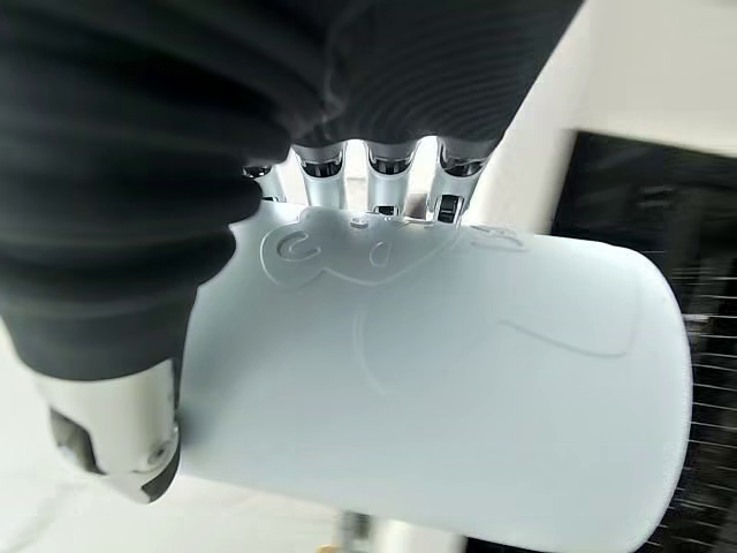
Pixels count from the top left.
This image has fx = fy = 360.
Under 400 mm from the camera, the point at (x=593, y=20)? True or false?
true
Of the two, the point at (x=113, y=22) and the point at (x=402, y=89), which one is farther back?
point at (x=402, y=89)
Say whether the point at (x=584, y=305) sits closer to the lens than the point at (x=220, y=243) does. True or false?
false
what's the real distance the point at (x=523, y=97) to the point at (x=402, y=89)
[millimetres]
28
